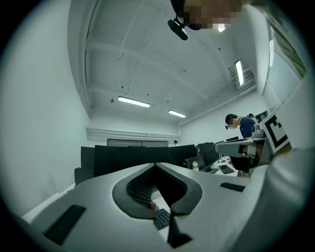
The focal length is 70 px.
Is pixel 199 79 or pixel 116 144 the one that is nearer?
pixel 199 79

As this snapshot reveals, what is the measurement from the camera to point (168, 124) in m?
4.755

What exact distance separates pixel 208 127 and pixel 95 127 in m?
5.273

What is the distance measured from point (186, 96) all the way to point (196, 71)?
4.263 ft

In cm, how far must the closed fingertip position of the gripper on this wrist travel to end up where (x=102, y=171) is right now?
43.5

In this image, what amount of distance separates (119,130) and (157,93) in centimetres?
228.3

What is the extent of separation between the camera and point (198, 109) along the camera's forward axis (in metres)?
3.969

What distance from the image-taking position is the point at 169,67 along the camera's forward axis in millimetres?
1969

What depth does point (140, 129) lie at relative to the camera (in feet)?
12.123

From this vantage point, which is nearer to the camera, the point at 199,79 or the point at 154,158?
the point at 154,158

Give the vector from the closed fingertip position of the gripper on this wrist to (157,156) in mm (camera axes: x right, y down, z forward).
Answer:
(-4, 172, 423)

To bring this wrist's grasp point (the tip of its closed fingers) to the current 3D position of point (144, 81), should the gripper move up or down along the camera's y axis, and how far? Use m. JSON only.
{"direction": "up", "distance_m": 1.667}

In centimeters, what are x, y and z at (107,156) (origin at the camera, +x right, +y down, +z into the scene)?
(-29.4, 17.9, 37.6)

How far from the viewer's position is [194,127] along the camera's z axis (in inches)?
162.37

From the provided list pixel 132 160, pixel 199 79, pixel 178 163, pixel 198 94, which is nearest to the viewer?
pixel 132 160

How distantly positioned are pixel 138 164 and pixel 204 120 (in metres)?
4.323

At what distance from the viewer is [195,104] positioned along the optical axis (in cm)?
376.9

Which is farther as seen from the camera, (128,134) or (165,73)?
(128,134)

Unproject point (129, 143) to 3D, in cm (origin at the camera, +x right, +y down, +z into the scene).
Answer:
(-137.1, 88.0, 360.4)

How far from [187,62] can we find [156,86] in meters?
1.378

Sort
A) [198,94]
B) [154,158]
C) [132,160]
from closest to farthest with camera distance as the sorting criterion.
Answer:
1. [132,160]
2. [154,158]
3. [198,94]

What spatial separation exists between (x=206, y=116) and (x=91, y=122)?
5.742 meters

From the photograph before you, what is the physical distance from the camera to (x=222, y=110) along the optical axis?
2985 millimetres

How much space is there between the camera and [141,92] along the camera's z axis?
2.832m

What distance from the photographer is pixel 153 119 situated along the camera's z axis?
14.028 feet

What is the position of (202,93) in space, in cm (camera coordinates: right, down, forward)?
(208.5, -150.2, 290.7)

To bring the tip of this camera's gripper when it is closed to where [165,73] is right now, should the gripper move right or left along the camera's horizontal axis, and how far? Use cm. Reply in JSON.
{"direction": "right", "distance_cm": 29.1}
